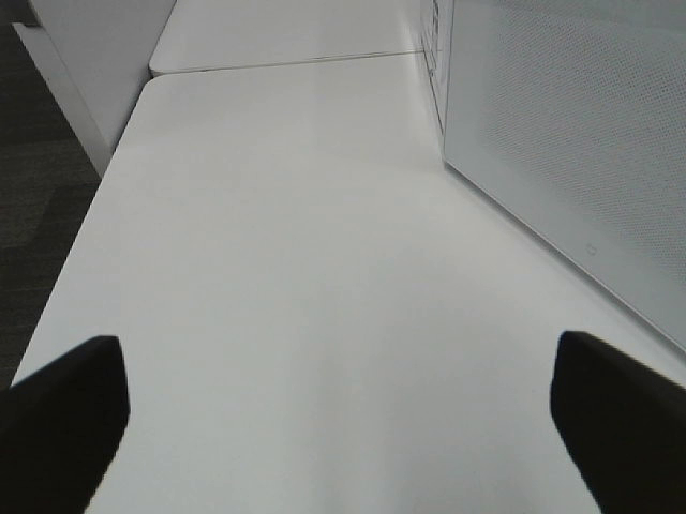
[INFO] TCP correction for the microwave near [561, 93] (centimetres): right by 15.4, then up by 3.3
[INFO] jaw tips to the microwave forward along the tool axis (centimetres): 27.0
